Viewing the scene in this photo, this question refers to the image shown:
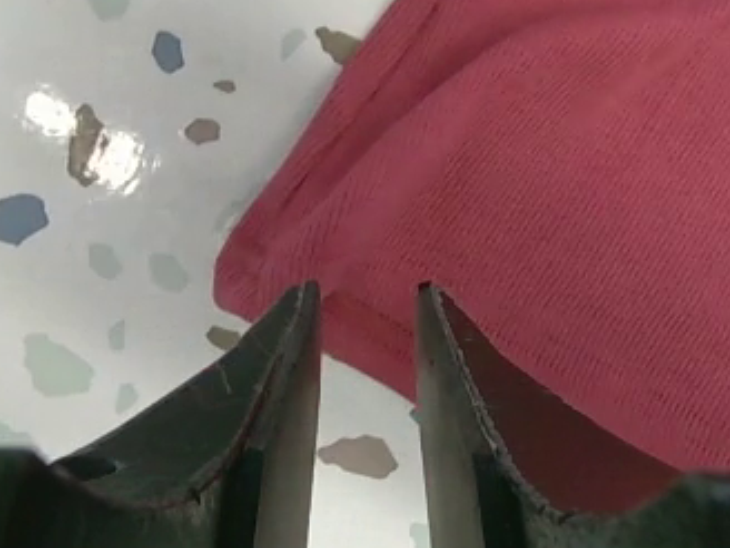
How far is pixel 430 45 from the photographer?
207 millimetres

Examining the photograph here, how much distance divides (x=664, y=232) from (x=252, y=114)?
4.23 inches

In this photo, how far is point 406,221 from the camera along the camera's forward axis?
0.219 m

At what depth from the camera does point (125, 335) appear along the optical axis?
22.7cm

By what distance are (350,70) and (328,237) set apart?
0.137 ft

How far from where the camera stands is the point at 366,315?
22.5cm

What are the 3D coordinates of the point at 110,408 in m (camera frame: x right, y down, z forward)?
(-0.067, 0.035, 0.233)

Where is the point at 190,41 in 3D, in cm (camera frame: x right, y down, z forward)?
(-4.2, -5.6, 20.7)

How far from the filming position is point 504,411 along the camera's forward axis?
0.304 ft

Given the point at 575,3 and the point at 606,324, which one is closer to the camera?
the point at 575,3

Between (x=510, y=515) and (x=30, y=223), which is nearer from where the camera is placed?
(x=510, y=515)

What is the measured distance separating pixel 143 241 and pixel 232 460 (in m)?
0.150

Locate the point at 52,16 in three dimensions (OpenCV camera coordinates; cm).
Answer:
(-7.5, -6.1, 20.5)

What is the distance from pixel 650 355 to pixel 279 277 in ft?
0.324

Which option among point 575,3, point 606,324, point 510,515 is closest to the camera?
point 510,515

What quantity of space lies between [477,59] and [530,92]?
0.016m

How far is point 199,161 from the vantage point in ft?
0.706

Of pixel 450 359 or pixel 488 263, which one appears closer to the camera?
pixel 450 359

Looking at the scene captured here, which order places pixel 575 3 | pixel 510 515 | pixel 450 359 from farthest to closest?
pixel 575 3 > pixel 450 359 > pixel 510 515

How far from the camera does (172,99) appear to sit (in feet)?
0.692

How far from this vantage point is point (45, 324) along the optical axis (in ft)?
0.742

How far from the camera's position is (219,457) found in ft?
0.258

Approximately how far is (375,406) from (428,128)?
74 mm
